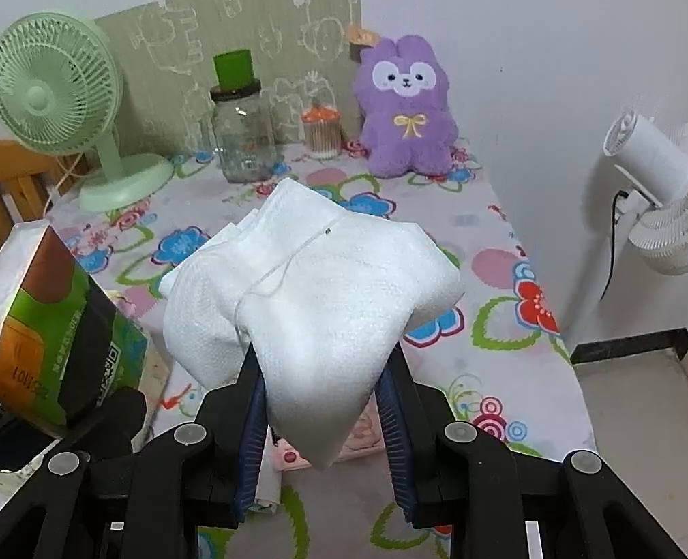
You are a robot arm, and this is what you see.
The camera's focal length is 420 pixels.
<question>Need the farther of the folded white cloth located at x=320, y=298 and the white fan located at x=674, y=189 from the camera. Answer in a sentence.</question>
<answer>Between the folded white cloth located at x=320, y=298 and the white fan located at x=674, y=189, the one lying at greater depth is the white fan.</answer>
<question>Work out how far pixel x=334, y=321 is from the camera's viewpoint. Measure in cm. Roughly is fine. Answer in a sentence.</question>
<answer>The range from the camera to pixel x=334, y=321 is 11 cm.</answer>
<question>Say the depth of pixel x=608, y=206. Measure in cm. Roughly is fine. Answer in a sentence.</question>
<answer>The camera sees pixel x=608, y=206 at a depth of 75 cm.</answer>
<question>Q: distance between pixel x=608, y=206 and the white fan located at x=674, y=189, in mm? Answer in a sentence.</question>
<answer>As the crow flies, pixel x=608, y=206 to the white fan located at x=674, y=189 is 250 mm.</answer>
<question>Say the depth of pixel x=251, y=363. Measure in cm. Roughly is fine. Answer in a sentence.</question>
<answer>In camera coordinates, pixel x=251, y=363 has a depth of 11 cm.</answer>
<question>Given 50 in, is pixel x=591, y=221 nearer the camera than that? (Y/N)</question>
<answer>Y.</answer>
